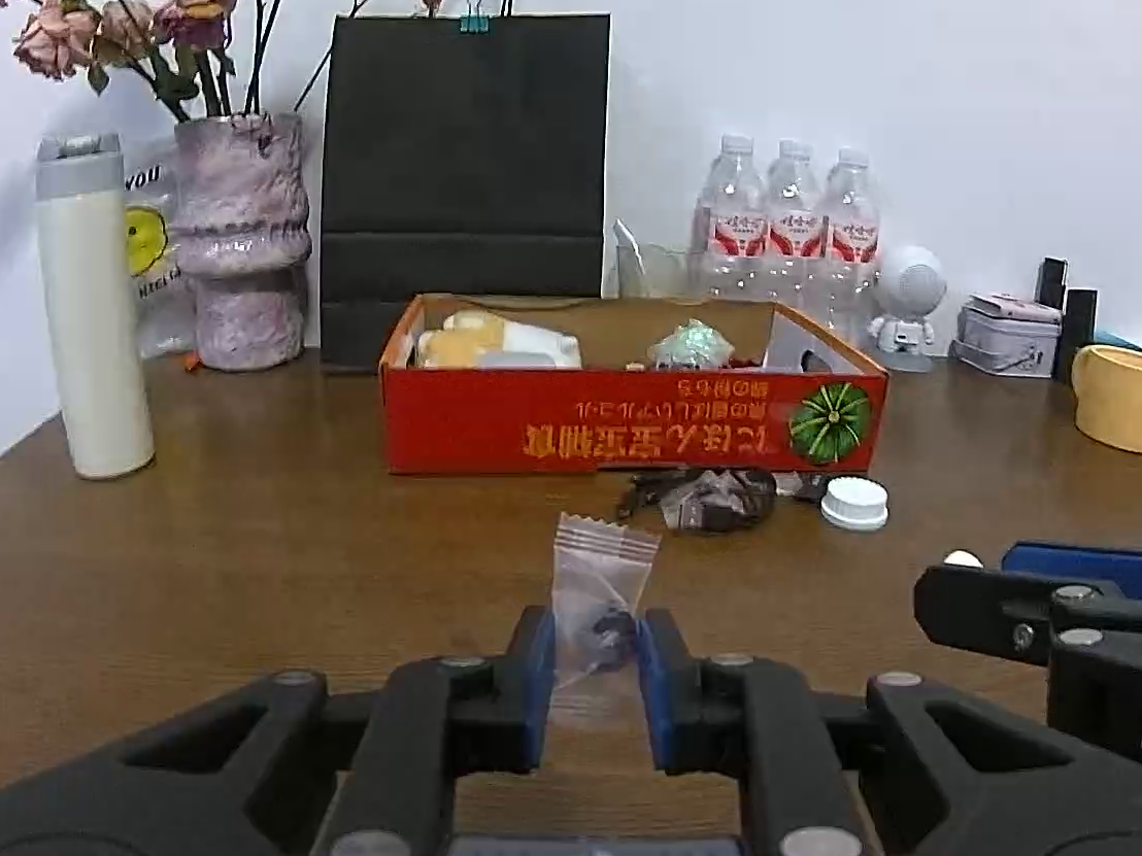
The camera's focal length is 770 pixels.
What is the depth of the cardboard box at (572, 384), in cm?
49.4
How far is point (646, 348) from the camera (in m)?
0.693
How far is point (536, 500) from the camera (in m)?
0.453
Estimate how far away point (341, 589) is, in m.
0.355
